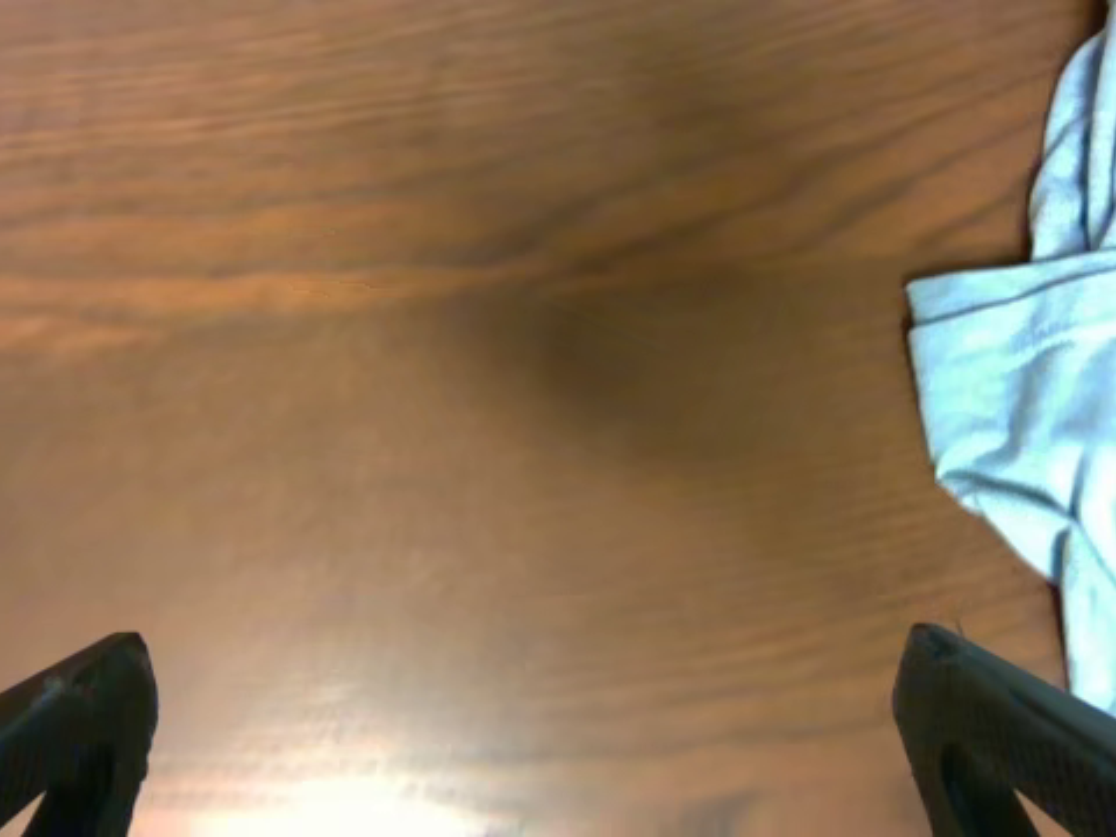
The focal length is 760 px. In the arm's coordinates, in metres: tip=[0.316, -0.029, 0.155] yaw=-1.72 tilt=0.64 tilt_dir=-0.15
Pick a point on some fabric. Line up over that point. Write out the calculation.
Fabric: pixel (1091, 349)
Where the gripper would land: (519, 620)
Offset right in the picture ≈ 0.193 m
Offset up in the picture ≈ 0.091 m
Picture right, in the arm's axes = (cos(yaw), sin(yaw)) = (cos(-1.72), sin(-1.72)) = (-0.149, -0.989)
Picture up, in the arm's axes = (-sin(yaw), cos(yaw)) = (0.989, -0.149)
Move = offset right × picture right + offset up × picture up = 0.193 × (-0.149, -0.989) + 0.091 × (0.989, -0.149) = (0.061, -0.204) m
Goal = tip + move = (0.316, -0.029) + (0.061, -0.204) = (0.377, -0.233) m
Distance to move = √(0.061² + (-0.204)²) = 0.213 m
Already lined up (within 0.02 m)? 0.213 ≥ 0.02, so no
